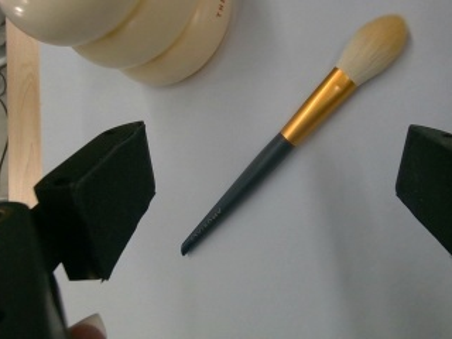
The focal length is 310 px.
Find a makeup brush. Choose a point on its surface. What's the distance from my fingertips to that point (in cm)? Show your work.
Where the fingertips would meet: pixel (271, 156), depth ≈ 10.8 cm
Makeup brush: pixel (373, 48), depth ≈ 15.1 cm
Ahead = object depth - fingertip depth = 15.1 - 10.8 = 4.3 cm
Right of the fingertips ≈ 5.2 cm
Down from the fingertips ≈ -5.5 cm
Distance = √(ahead² + right² + down²) = √(4.3² + 5.2² + (-5.5)²) = 8.7 cm
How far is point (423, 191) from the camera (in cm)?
9.0
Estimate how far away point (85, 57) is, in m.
0.173
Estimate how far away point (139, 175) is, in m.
0.092
